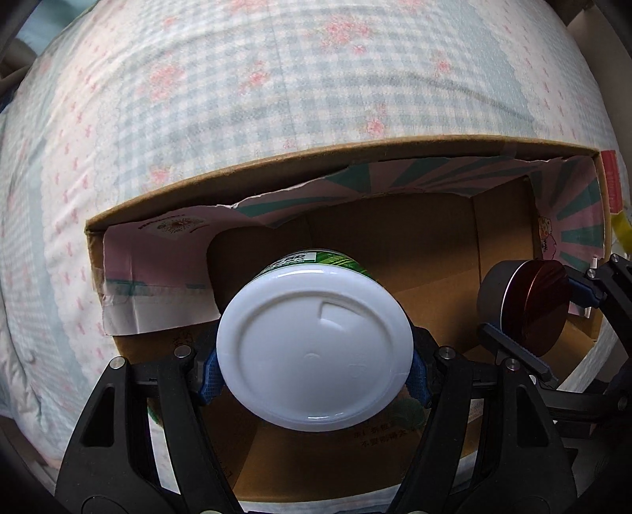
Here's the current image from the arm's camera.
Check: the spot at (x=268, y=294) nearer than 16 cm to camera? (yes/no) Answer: Yes
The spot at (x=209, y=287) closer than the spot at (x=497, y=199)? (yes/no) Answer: Yes
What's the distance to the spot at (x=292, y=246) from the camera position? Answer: 16.5 cm
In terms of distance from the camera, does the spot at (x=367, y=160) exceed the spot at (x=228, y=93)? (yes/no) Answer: No
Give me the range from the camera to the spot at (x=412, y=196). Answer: 16.6 cm
